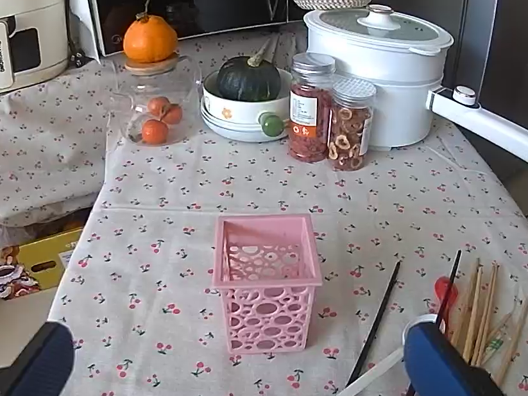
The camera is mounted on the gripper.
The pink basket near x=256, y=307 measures 2.9 inches across.
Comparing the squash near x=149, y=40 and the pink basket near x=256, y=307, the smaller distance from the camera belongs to the pink basket.
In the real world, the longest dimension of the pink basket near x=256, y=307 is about 4.7 inches.
